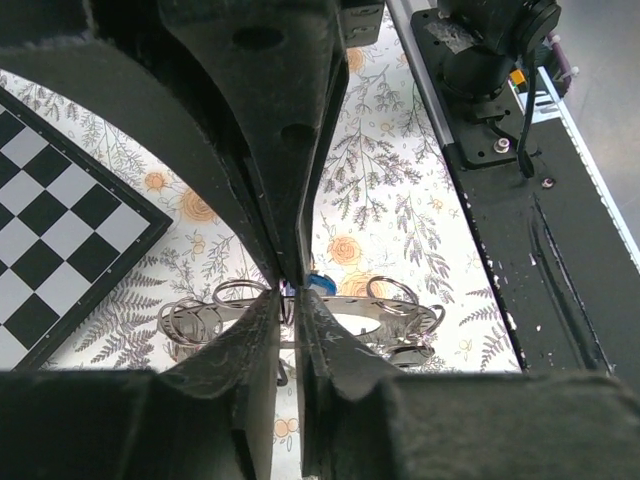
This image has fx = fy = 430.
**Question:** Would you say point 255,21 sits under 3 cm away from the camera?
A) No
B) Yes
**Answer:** A

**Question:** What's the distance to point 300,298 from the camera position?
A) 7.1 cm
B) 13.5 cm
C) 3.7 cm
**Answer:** B

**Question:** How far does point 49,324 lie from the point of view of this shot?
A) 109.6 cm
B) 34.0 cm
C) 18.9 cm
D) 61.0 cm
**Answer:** B

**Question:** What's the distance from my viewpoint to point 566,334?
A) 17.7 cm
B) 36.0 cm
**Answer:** B

